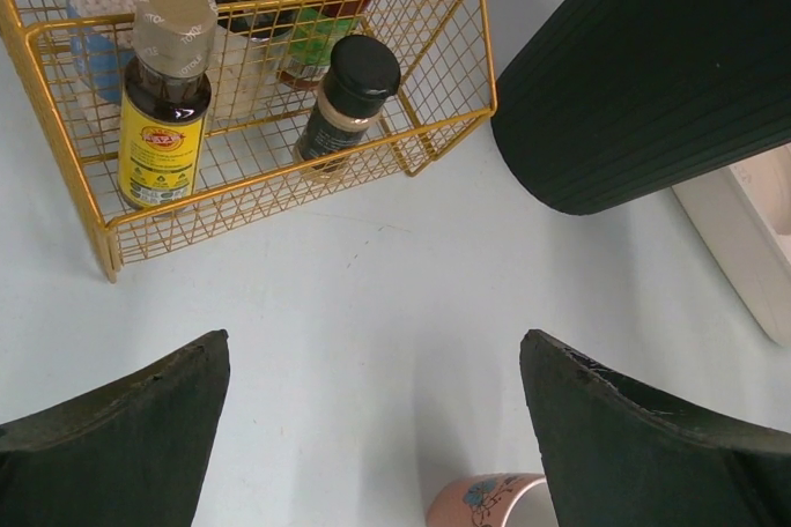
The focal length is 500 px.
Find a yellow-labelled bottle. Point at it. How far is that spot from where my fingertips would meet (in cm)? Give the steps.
Where the fingertips would meet: at (373, 341), depth ≈ 14.9 cm
Yellow-labelled bottle: at (165, 81), depth ≈ 20.3 cm
Forward = object depth - fingertip depth = 20.3 - 14.9 = 5.4 cm
Right of the fingertips ≈ -8.6 cm
Down from the fingertips ≈ -10.0 cm
Straight-line distance = √(forward² + right² + down²) = √(5.4² + (-8.6)² + (-10.0)²) = 14.3 cm
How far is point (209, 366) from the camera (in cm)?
13.2
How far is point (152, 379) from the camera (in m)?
0.102
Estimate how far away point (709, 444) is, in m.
0.066
